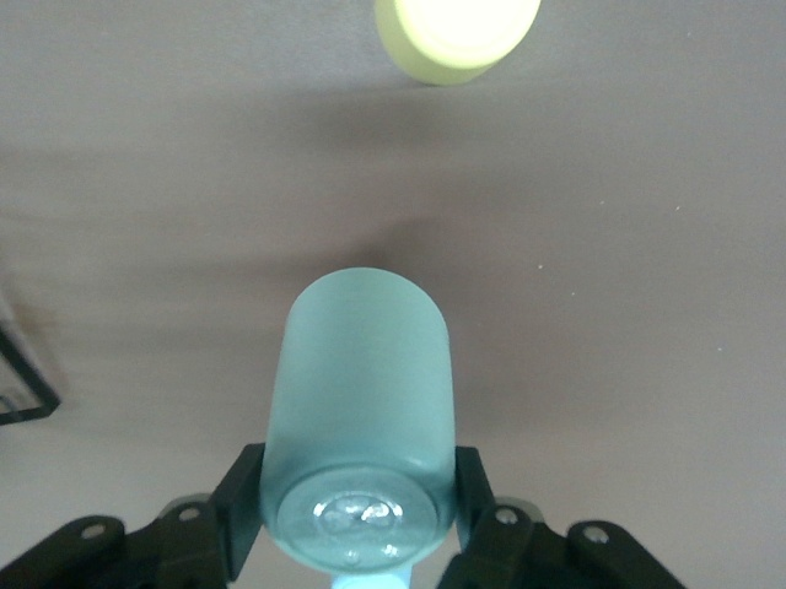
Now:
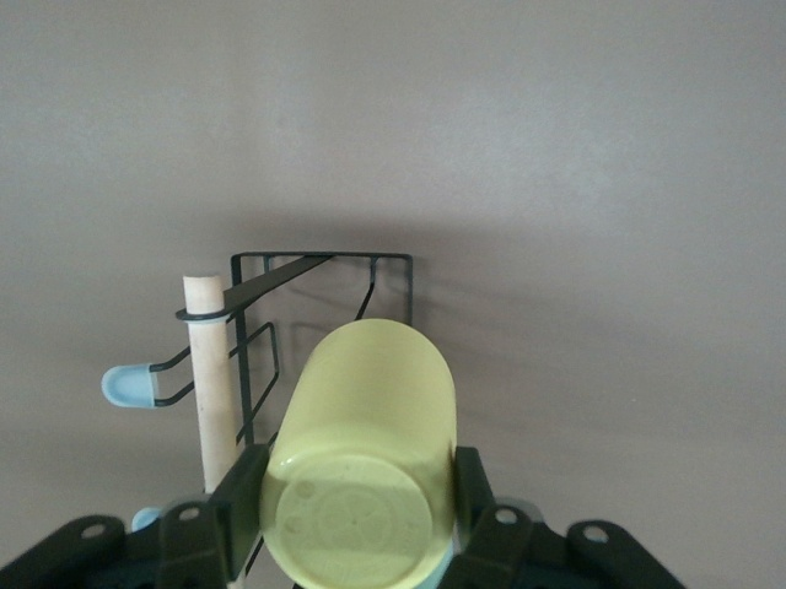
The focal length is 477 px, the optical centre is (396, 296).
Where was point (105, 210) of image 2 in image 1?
out of view
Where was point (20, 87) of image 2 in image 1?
out of view
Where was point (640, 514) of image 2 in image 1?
[265, 355]
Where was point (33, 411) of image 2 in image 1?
out of view
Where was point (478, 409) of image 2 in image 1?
[52, 281]
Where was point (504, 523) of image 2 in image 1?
on the gripper
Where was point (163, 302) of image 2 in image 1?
out of view
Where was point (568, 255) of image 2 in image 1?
[45, 78]
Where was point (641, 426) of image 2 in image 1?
[223, 264]
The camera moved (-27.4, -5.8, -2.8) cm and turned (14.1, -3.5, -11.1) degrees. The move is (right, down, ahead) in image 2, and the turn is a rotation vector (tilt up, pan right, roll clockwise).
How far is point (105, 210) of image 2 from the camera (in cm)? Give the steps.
Match in image 1: out of view, so can't triangulate
Depth ≈ 35.5 cm
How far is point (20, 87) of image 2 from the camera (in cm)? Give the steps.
Match in image 1: out of view, so can't triangulate
Depth ≈ 34.2 cm
